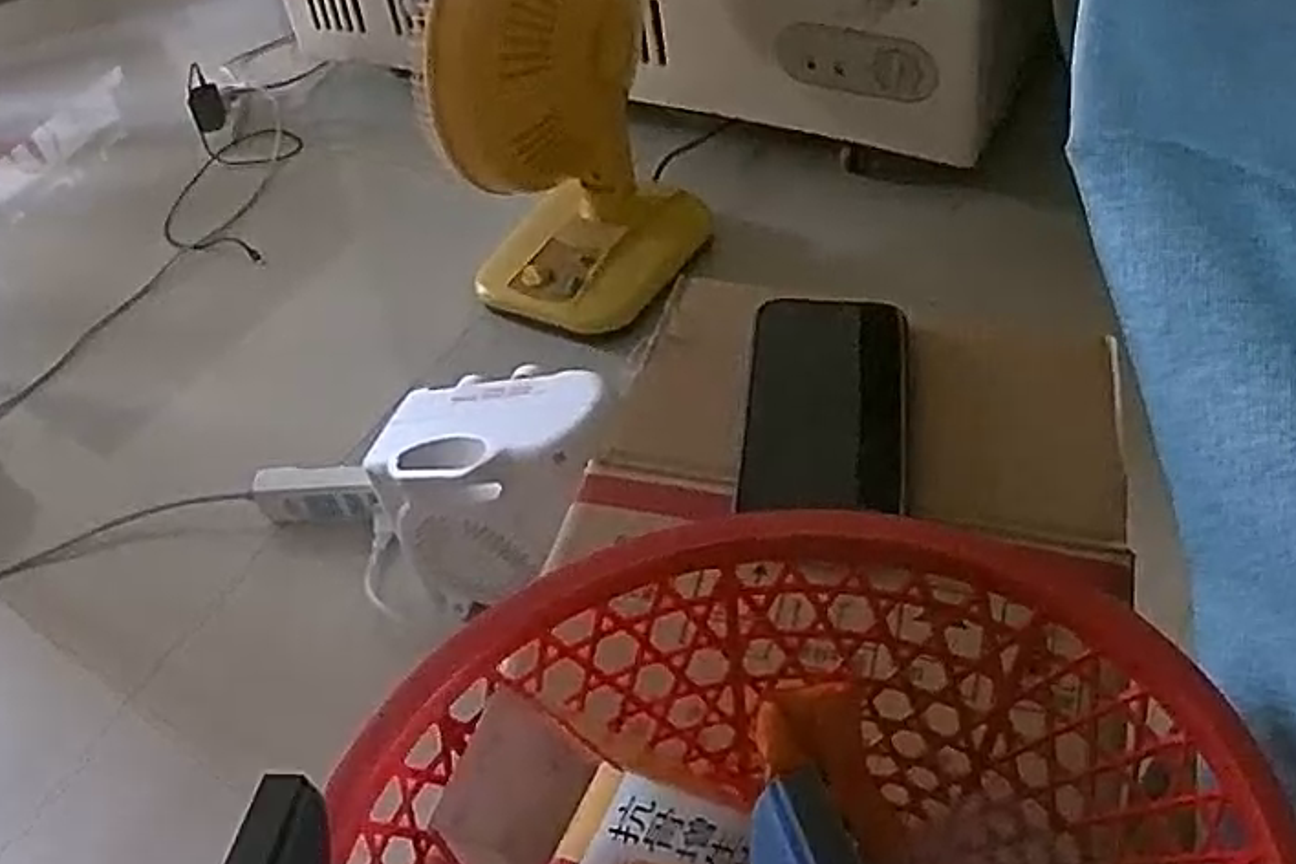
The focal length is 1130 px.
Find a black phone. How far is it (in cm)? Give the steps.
Pixel: (830, 361)
Edge pixels: (747, 404), (906, 406)
Size in pixels = √((906 - 747)² + (406 - 404)²) = 159 px
Actual size ≈ 6.9 cm
Depth = focal length · actual size / size in pixels = 1130 · 6.9 / 159 = 49.0 cm
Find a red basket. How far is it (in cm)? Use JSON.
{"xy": [1126, 848], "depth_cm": 24.0}
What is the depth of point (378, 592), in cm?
97.8
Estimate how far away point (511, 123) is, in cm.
102.6
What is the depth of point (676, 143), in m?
1.362
